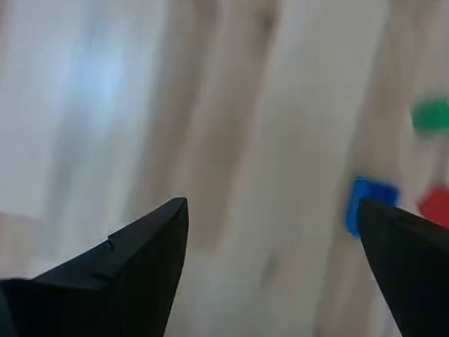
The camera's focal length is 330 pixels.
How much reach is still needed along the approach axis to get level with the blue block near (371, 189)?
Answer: About 0.155 meters.
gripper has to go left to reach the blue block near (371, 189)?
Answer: No.
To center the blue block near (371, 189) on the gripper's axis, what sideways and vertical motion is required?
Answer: 0.099 meters right / 0.065 meters down.
